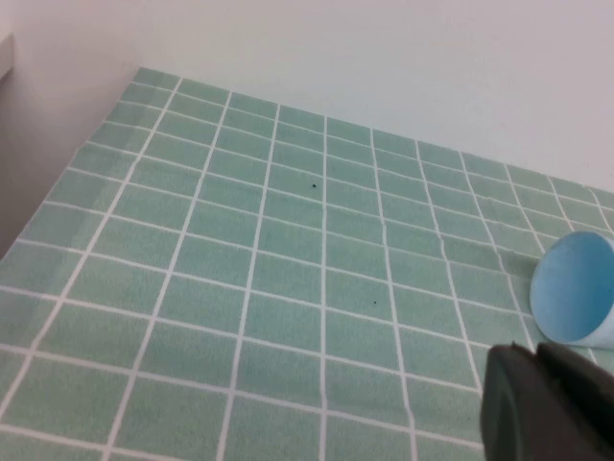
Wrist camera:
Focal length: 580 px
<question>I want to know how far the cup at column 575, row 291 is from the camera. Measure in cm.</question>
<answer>Somewhere near 43.6 centimetres.</answer>
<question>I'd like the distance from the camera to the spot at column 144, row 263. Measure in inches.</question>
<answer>Its depth is about 14.6 inches.</answer>
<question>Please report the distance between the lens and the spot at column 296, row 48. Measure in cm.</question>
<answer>It's 55.4 centimetres away.</answer>
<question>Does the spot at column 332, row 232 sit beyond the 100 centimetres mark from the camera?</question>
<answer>No.</answer>
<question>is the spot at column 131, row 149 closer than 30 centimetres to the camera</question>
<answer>No.</answer>
